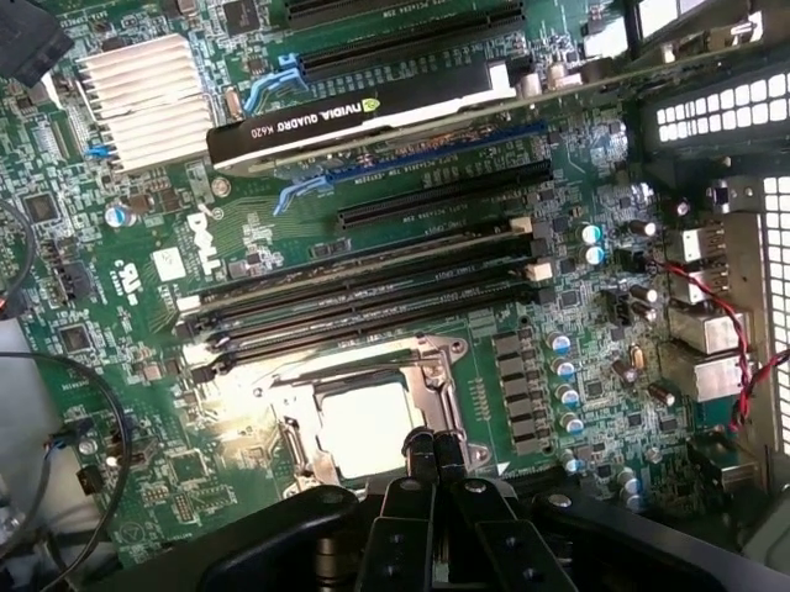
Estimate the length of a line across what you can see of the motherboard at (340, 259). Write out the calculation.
Physical size ≈ 27.3 cm
Opposite edges: (24, 288), (656, 231)
Size in the image = √((656 - 24)² + (288 - 231)²) = 635 px
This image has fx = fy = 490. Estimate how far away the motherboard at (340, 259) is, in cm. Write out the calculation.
Distance from the camera = focal length × physical size / size in the image = 490 × 27.3 / 635 = 21.1 cm
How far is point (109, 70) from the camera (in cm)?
18.5
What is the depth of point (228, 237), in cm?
20.9
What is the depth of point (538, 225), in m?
0.203
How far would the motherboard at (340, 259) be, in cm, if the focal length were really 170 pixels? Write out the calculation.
Distance from the camera = focal length × physical size / size in the image = 170 × 27.3 / 635 = 7.3 cm
